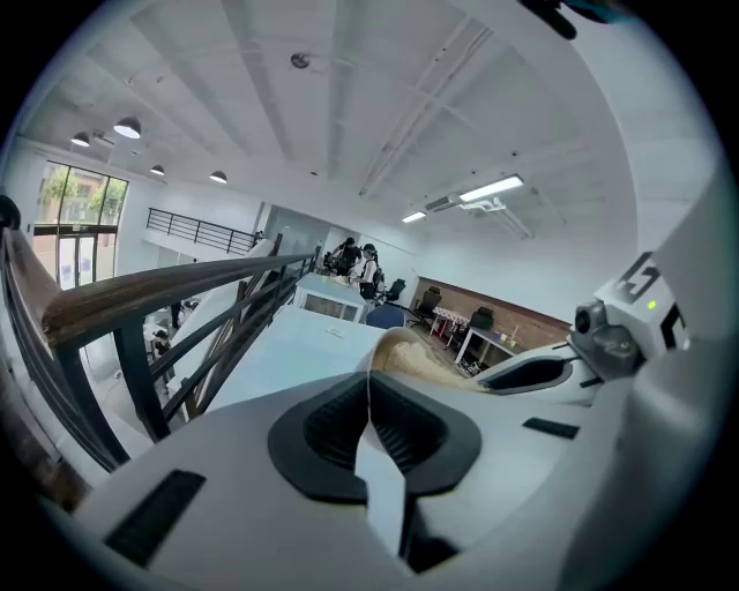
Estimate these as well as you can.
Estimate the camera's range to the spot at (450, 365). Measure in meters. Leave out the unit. 2.72
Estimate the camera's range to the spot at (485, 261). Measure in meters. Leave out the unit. 3.59
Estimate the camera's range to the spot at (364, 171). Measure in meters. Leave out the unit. 4.11
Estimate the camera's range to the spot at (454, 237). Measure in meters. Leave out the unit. 4.77
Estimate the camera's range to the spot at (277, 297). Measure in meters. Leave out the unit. 1.47
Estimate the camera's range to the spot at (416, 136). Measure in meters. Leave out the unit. 2.14
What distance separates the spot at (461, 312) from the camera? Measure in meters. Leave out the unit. 4.01
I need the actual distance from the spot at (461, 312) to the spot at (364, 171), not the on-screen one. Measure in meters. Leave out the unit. 4.44
